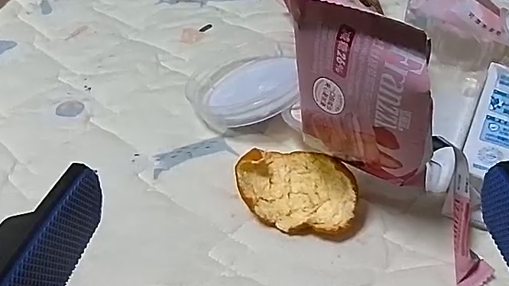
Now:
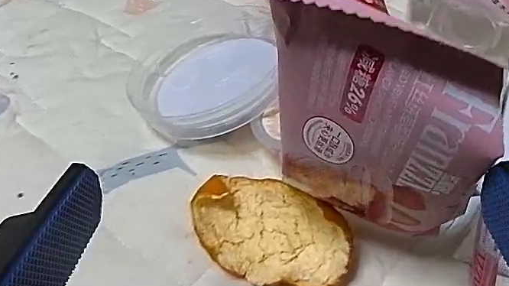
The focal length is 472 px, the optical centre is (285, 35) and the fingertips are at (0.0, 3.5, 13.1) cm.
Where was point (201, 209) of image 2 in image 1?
[243, 172]
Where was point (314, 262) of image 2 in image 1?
[329, 213]
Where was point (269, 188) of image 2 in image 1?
[295, 159]
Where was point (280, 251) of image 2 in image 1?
[303, 207]
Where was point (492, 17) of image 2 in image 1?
[477, 35]
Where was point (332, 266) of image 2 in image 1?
[342, 214]
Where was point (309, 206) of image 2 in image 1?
[325, 169]
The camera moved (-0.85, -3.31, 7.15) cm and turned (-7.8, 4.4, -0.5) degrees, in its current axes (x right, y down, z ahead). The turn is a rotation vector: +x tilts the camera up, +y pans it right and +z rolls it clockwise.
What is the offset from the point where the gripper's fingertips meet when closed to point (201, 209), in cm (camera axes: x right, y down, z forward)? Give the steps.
Match in image 1: (243, 172)
Lens distortion: large, but it mostly cancels out here
Corrected for the turn = (243, 172) rotated by (7.8, -4.4, 0.5) degrees = (207, 105)
Disparity in y = 105 - 209 = -104 px
Pixels from centre = 105 - 35 = 70 px
Depth = (focal length · move down - pixels from centre · move ahead) / disparity = (472 · (-3.31) - 70 · 7.15) / (-104) = (-1562.32 - 500.5) / (-104) = -2062.82 / (-104) = 19.8 cm
Right of the camera ≈ -3.8 cm
Down from the camera ≈ 7.8 cm
Offset = (right, down, depth) - fingertips = (-3.8, 7.8, 19.8) - (0.0, 3.5, 13.1) = (-3.8, 4.3, 6.7) cm
Would the fingertips close on that exact spot? no
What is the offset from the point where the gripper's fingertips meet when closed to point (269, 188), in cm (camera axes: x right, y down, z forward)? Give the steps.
Match in image 1: (295, 159)
Lens distortion: small
Corrected for the turn = (295, 159) rotated by (7.8, -4.4, 0.5) degrees = (258, 92)
Disparity in y = 92 - 188 = -96 px
Pixels from centre = 92 - 35 = 57 px
Depth = (focal length · move down - pixels from centre · move ahead) / disparity = (472 · (-3.31) - 57 · 7.15) / (-96) = (-1562.32 - 407.55) / (-96) = -1969.87 / (-96) = 20.5 cm
Right of the camera ≈ -0.7 cm
Down from the camera ≈ 6.9 cm
Offset = (right, down, depth) - fingertips = (-0.7, 6.9, 20.5) - (0.0, 3.5, 13.1) = (-0.7, 3.4, 7.4) cm
Would the fingertips close on that exact spot? no
